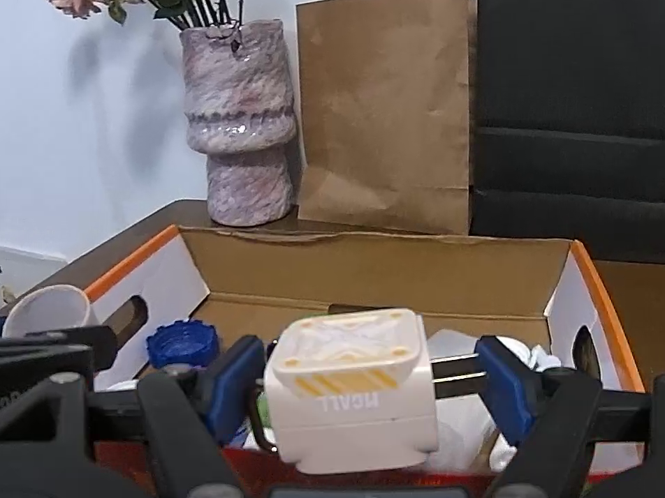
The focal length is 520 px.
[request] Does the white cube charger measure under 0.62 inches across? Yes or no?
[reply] No.
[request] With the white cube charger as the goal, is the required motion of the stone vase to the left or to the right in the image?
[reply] Right.
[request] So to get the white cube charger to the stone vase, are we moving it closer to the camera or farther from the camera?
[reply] Farther.
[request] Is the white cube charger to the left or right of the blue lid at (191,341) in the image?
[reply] Right.
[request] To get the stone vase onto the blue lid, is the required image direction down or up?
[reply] Down.
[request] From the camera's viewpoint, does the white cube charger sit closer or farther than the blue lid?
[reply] Closer.
